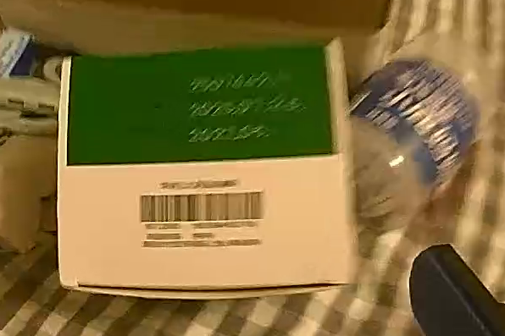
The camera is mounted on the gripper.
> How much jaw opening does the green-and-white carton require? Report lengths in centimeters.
8.8 cm.
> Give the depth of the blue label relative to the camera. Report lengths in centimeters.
20.4 cm.
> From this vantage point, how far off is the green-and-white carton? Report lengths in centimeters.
15.0 cm.
